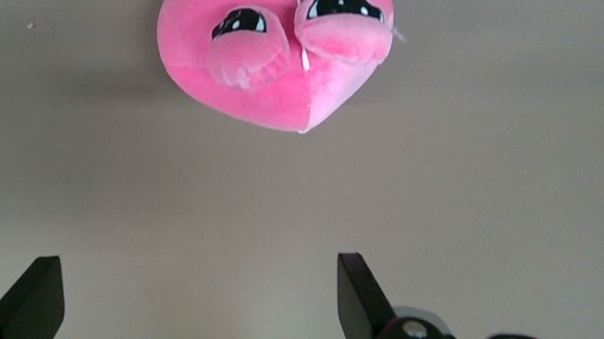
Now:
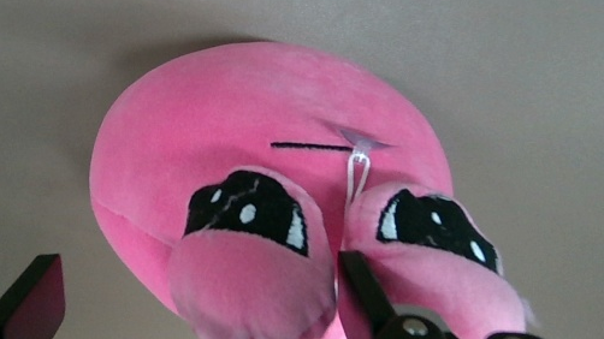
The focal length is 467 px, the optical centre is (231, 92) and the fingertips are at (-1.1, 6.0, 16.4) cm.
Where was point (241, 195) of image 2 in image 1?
[232, 19]
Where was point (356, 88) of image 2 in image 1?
out of view
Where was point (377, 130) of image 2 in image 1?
out of view
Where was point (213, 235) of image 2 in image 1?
[220, 38]
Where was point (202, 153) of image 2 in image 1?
[214, 12]
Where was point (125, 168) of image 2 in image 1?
[177, 38]
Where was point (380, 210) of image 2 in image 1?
[309, 6]
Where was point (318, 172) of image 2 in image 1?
[279, 1]
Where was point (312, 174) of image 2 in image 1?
[276, 3]
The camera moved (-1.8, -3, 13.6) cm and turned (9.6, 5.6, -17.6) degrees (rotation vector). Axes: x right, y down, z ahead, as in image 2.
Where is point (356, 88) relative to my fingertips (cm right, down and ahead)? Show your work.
Match in image 1: out of view, so can't triangulate
Estimated depth ≈ 20.8 cm
Right of the camera = (x − centre x) × depth ÷ focal length = (356 − 231) × 20.8 ÷ 467 = 5.6 cm
Down from the camera = (y − centre y) × depth ÷ focal length = (88 − 92) × 20.8 ÷ 467 = -0.2 cm
Offset = (right, down, depth) − fingertips = (5.6, -0.2, 20.8) − (-1.1, 6.0, 16.4) = (6.7, -6.2, 4.4) cm
If I closed now, would that point be between the fingertips? no
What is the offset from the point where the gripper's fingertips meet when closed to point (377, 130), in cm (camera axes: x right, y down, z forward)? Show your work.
Match in image 1: out of view, so can't triangulate
Estimated depth ≈ 19.1 cm
Right of the camera = (x − centre x) × depth ÷ focal length = (377 − 231) × 19.1 ÷ 467 = 6.0 cm
Down from the camera = (y − centre y) × depth ÷ focal length = (130 − 92) × 19.1 ÷ 467 = 1.6 cm
Offset = (right, down, depth) − fingertips = (6.0, 1.6, 19.1) − (-1.1, 6.0, 16.4) = (7.1, -4.4, 2.7) cm
If I closed now, would that point be between the fingertips? no
